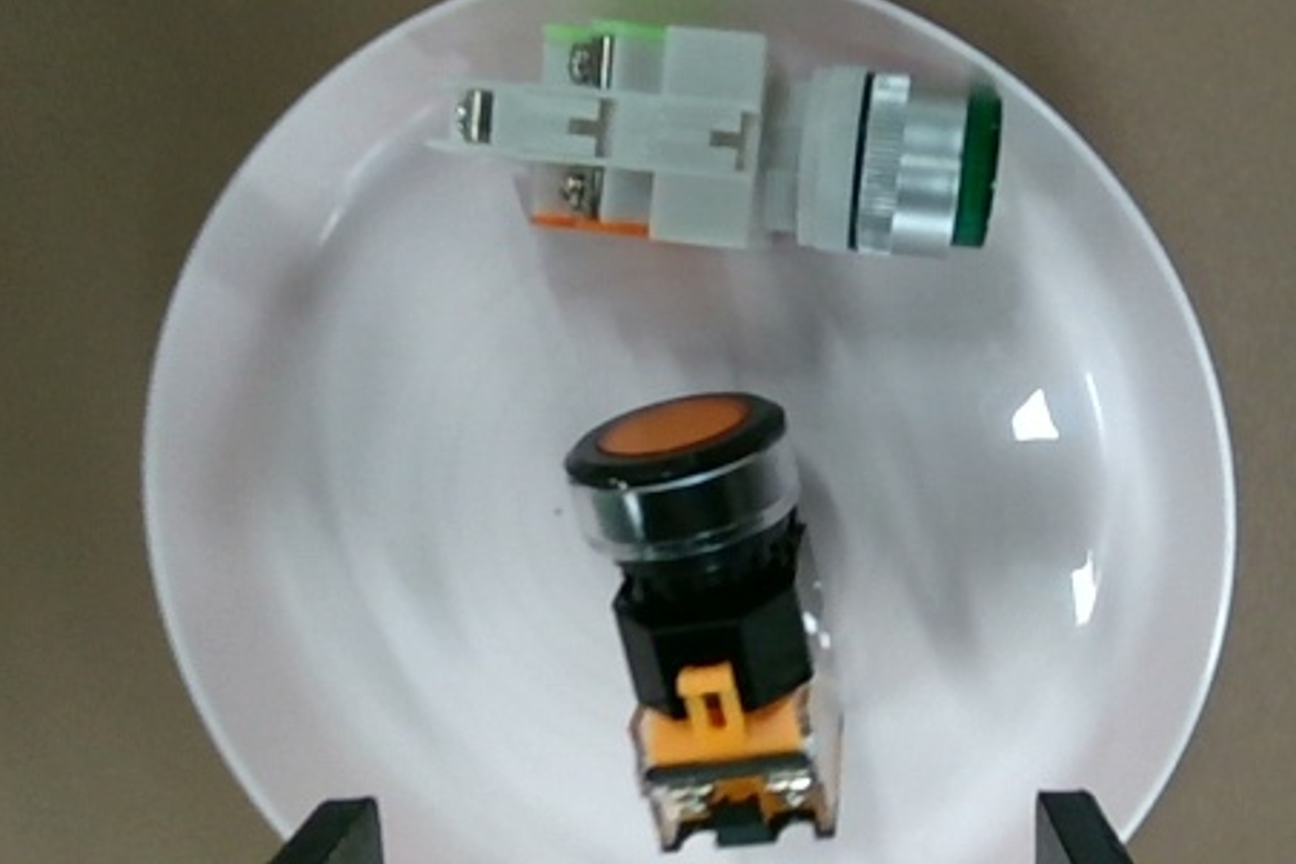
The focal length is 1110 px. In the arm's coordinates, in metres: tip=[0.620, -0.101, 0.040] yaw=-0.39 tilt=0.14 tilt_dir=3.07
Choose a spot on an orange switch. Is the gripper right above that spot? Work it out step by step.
Orange switch: at (699, 579)
Spot straight below the gripper: (717, 789)
Error right in the image ≈ -0.001 m
Error up in the image ≈ 0.035 m
Image right, in the arm's axes = (cos(yaw), sin(yaw)) = (cos(-0.39), sin(-0.39)) = (0.925, -0.380)
Image up, in the arm's axes = (-sin(yaw), cos(yaw)) = (0.380, 0.925)
Move = error right · image right + error up · image up = -0.001 · (0.925, -0.380) + 0.035 · (0.380, 0.925) = (0.012, 0.033) m
Target = tip + move = (0.620, -0.101) + (0.012, 0.033) = (0.632, -0.068) m
Distance to move = √(0.012² + 0.033²) = 0.035 m
Lined up (within 0.02 m)? 0.035 ≥ 0.02, so no
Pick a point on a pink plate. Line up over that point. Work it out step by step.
Pink plate: at (347, 464)
Spot straight below the gripper: (717, 789)
Error right in the image ≈ -0.074 m
Error up in the image ≈ 0.044 m
Image right, in the arm's axes = (cos(yaw), sin(yaw)) = (cos(-0.39), sin(-0.39)) = (0.925, -0.380)
Image up, in the arm's axes = (-sin(yaw), cos(yaw)) = (0.380, 0.925)
Move = error right · image right + error up · image up = -0.074 · (0.925, -0.380) + 0.044 · (0.380, 0.925) = (-0.052, 0.069) m
Target = tip + move = (0.620, -0.101) + (-0.052, 0.069) = (0.568, -0.032) m
Distance to move = √((-0.052)² + 0.069²) = 0.086 m
Lined up to begin with (within 0.02 m)? 0.086 ≥ 0.02, so no
